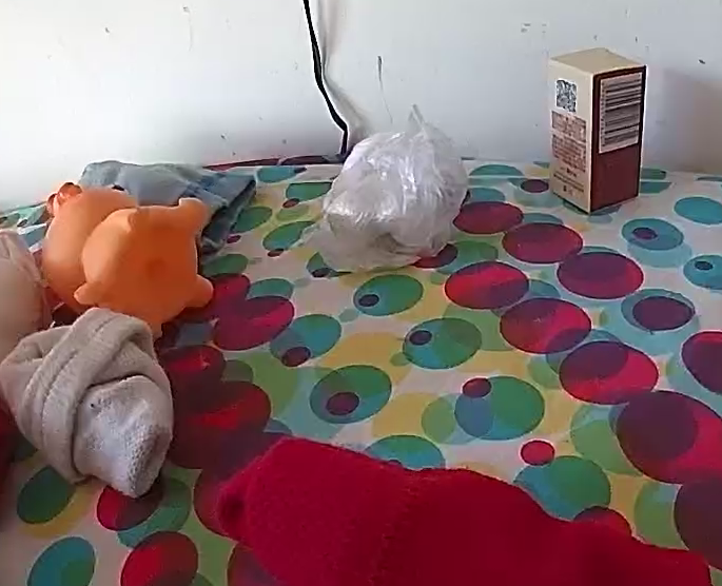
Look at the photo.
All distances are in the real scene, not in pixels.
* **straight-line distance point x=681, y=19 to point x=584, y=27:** 3.2 centimetres
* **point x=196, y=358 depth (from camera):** 18.5 centimetres
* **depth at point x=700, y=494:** 11.9 centimetres
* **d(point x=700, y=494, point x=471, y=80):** 16.5 centimetres
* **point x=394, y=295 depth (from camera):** 19.2 centimetres
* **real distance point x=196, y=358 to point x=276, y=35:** 14.3 centimetres
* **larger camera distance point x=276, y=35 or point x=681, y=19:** point x=276, y=35
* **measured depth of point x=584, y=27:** 19.4 centimetres
